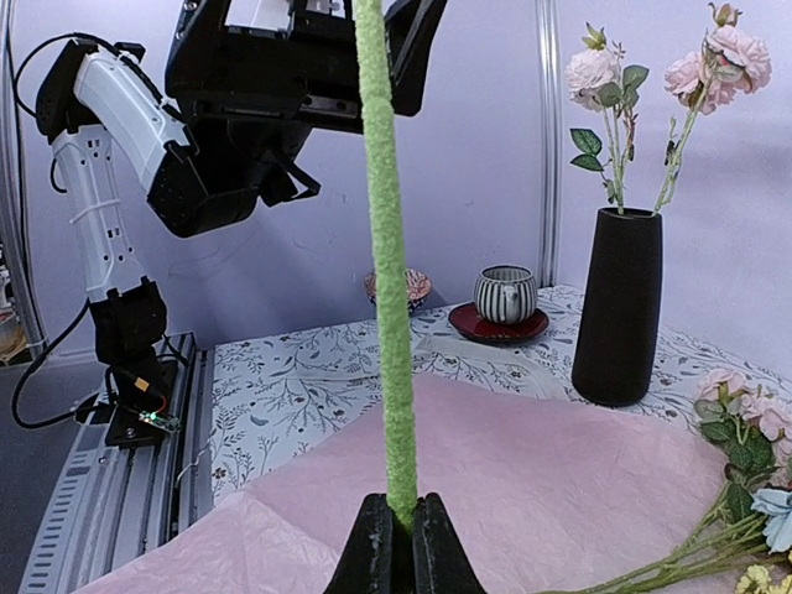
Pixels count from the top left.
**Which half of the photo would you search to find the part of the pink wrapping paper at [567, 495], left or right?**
right

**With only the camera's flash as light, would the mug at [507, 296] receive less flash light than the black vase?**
yes

